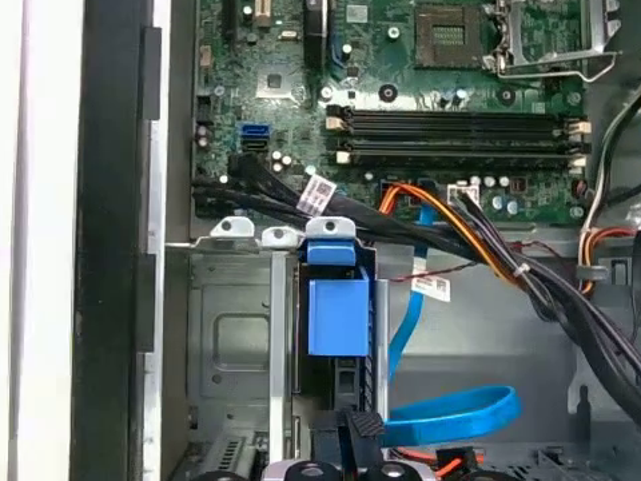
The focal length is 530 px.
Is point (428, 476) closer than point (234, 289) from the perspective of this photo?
Yes

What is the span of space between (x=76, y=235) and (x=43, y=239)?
7.86 inches

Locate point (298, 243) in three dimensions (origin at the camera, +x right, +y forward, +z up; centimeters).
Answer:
(-0.8, 18.4, -0.1)

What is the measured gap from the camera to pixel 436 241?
0.897 ft

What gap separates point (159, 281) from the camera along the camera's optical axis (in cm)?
17.2

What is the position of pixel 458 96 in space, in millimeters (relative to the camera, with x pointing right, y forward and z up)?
(85, 326, 88)

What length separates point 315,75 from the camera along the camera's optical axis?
1.079 ft

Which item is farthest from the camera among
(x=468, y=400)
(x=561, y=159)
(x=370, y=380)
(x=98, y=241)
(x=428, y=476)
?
(x=561, y=159)

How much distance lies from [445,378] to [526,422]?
0.060 m

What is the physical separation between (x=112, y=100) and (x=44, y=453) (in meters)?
0.267

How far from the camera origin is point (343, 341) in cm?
18.3

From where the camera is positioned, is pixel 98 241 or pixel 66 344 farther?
pixel 66 344

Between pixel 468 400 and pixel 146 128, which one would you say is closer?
pixel 146 128

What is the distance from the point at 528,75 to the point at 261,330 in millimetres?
230

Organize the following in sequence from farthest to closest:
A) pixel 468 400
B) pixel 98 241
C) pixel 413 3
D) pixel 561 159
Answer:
pixel 413 3, pixel 561 159, pixel 468 400, pixel 98 241

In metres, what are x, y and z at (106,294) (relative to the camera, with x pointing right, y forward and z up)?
(-0.067, 0.165, -0.017)

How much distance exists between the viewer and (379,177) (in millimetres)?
325

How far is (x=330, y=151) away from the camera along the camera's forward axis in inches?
12.78

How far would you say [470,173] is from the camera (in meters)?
0.325

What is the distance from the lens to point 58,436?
33.2 centimetres

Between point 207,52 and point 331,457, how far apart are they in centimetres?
26.5

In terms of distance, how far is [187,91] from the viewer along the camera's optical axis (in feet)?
0.986

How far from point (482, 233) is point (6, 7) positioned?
338 mm
